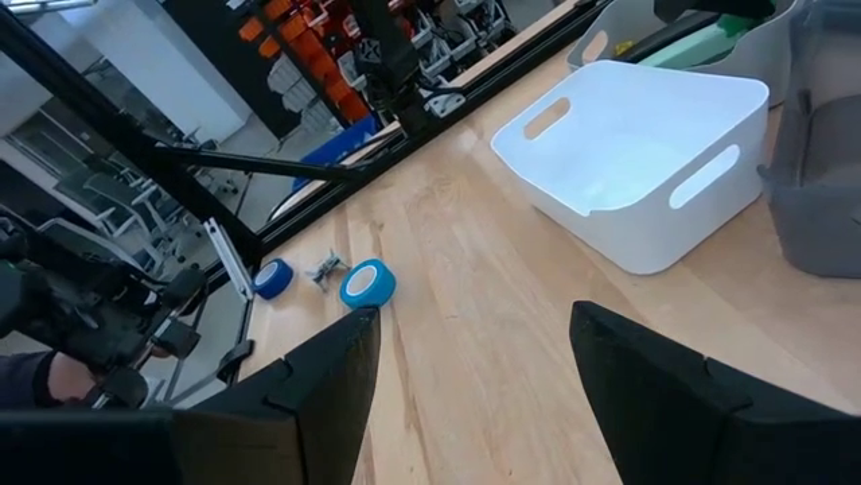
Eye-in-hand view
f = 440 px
Q1. Work out the camera-relative left/right, up/down and forward/back move that takes the white bin seen at [635, 169] to the spot where the blue tape roll seen at [369, 283] is. Answer in centimeters.
A1. 25.9 to the left, 11.3 down, 7.1 forward

Q2. Would a finger opening of 4.4 centimetres be too small for the blue tape roll? Return a boolean.
A2. true

